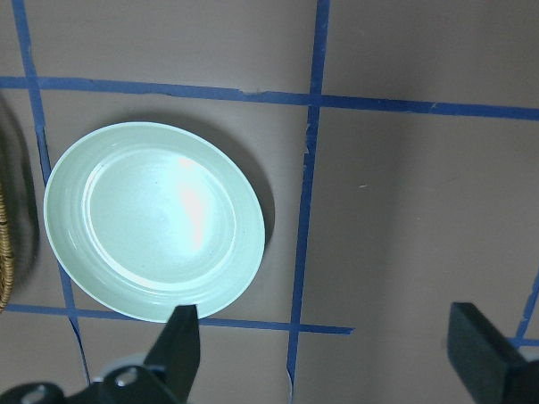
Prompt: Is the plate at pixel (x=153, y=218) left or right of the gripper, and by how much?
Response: 146 mm left

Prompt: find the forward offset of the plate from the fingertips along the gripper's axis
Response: 229 mm

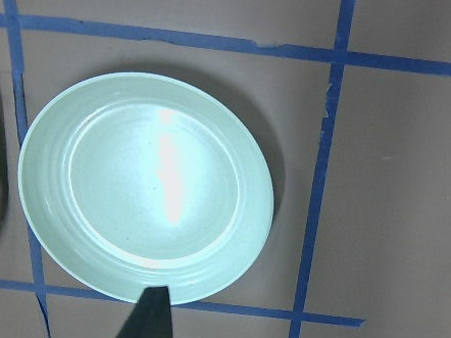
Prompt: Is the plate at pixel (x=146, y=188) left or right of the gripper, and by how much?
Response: 123 mm left

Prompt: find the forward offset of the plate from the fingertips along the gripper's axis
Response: 226 mm

